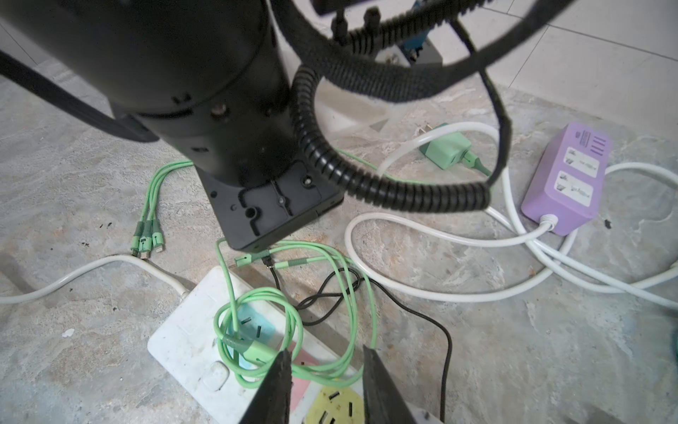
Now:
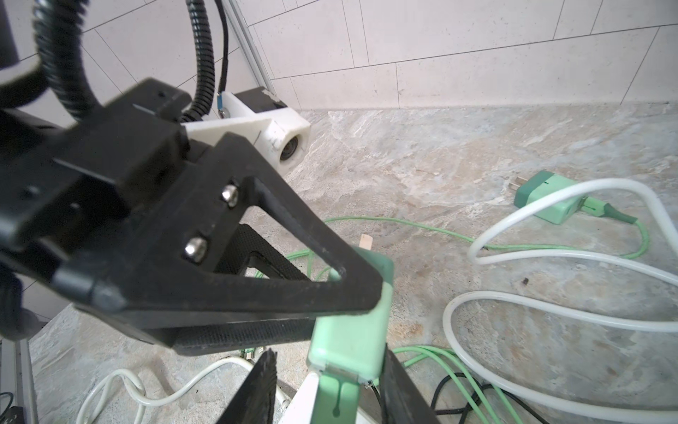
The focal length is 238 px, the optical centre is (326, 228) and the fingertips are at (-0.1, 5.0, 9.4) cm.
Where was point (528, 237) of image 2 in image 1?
[422, 177]
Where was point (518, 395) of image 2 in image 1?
[387, 286]
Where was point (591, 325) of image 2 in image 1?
[444, 242]
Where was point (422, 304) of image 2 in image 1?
[330, 219]
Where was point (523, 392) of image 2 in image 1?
[391, 284]
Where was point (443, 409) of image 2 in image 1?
[330, 296]
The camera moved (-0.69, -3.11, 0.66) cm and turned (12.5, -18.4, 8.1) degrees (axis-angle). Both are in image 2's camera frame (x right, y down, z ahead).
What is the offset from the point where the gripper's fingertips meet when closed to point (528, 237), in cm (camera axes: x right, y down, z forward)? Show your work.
Match in image 1: (422, 177)
Lens distortion: small, but non-square pixels can throw off triangulation
Depth: about 25.0 cm
Right of the camera = (x - centre x) * depth / focal length = (528 - 326) * 25.0 / 238 = 21.2 cm
Down from the camera = (y - centre y) * depth / focal length = (237 - 228) * 25.0 / 238 = 0.9 cm
From the fingertips = (right, down, depth) - fingertips = (21.2, 0.9, 25.0) - (-0.1, 5.0, 9.4) = (21.3, -4.1, 15.6) cm
Between the fingers? no
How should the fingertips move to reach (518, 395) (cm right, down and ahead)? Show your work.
Match in image 1: (387, 286)
Lens distortion: small, but non-square pixels can throw off triangulation
Depth: about 17.4 cm
Right of the camera: about 14.2 cm
Down from the camera: about 11.4 cm
From the fingertips = (right, down, depth) - fingertips = (14.2, 11.4, 17.4) - (-0.1, 5.0, 9.4) = (14.3, 6.4, 8.0) cm
Between the fingers? no
